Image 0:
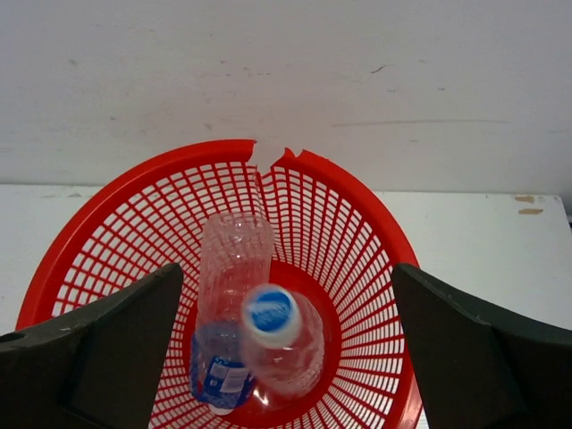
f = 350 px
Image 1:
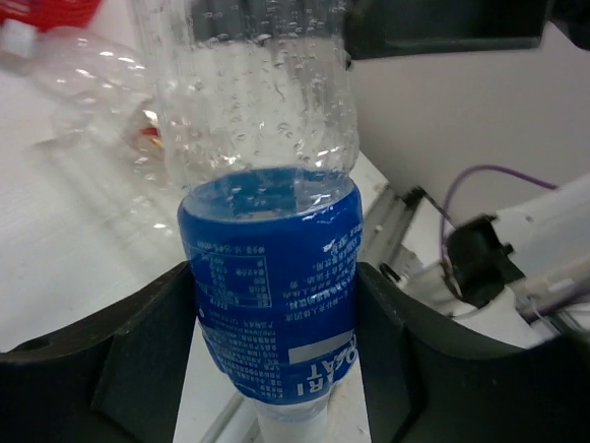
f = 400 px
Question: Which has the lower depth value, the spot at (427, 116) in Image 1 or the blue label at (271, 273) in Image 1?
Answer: blue label at (271, 273) in Image 1

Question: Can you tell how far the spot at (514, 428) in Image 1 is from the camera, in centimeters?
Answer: 4.7

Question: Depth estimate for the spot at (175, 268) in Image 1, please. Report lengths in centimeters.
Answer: 13.5

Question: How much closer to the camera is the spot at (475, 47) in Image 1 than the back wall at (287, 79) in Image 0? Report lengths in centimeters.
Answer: 18.3

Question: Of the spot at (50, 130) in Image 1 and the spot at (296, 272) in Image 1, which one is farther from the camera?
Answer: spot at (50, 130) in Image 1

